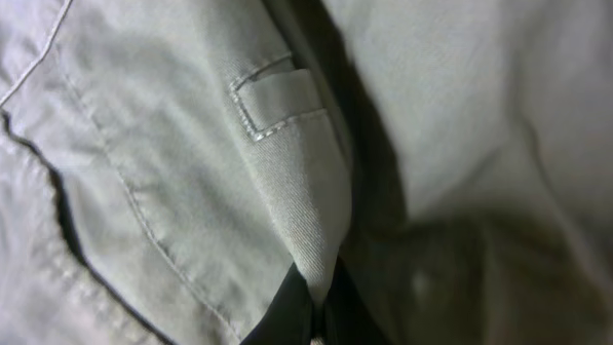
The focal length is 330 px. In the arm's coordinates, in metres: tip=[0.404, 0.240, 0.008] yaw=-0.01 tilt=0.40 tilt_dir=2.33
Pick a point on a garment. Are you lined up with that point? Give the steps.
Garment: at (259, 123)
Spot straight below the gripper: (335, 253)
Offset right in the picture ≈ -0.021 m
Offset up in the picture ≈ 0.044 m
Picture right, in the arm's axes = (cos(yaw), sin(yaw)) = (cos(-0.01), sin(-0.01)) = (1.000, -0.010)
Picture up, in the arm's axes = (-sin(yaw), cos(yaw)) = (0.010, 1.000)
Move = offset right × picture right + offset up × picture up = -0.021 × (1.000, -0.010) + 0.044 × (0.010, 1.000) = (-0.021, 0.044) m
Goal = tip + move = (0.404, 0.240) + (-0.021, 0.044) = (0.383, 0.284) m
Distance to move = √((-0.021)² + 0.044²) = 0.049 m
Lined up (within 0.02 m)? 0.049 ≥ 0.02, so no
